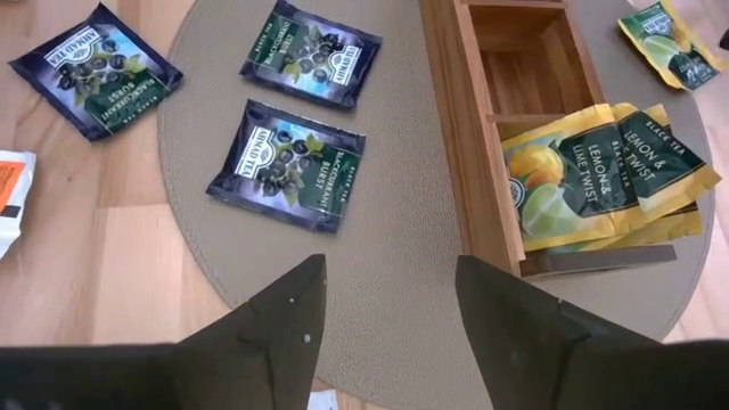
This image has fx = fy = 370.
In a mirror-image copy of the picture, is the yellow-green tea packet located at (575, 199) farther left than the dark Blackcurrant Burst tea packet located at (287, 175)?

Yes

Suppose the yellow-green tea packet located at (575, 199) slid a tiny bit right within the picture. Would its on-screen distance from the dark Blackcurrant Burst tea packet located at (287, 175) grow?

Yes

